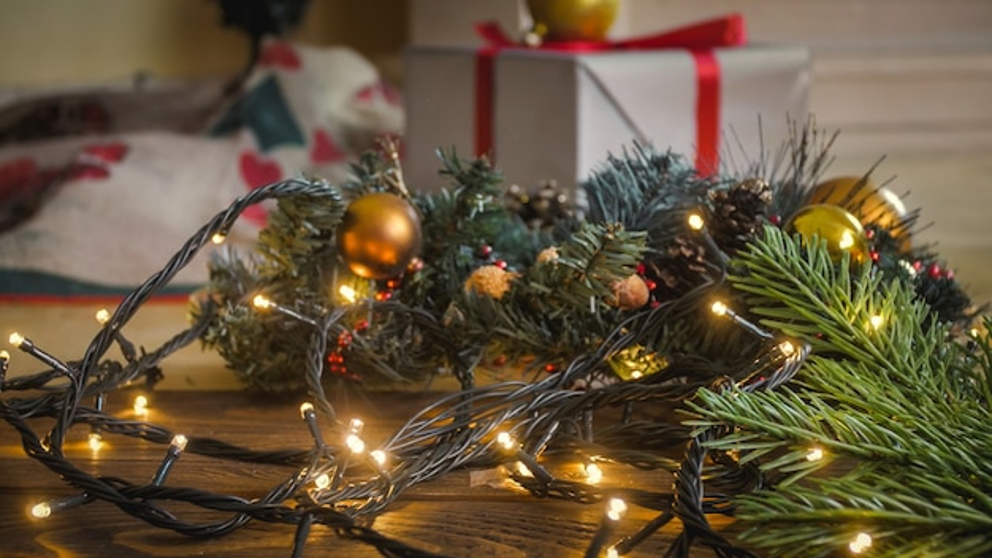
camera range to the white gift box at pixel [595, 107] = 49 inches
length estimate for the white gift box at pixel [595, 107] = 11 inches
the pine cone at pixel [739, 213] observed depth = 35 inches
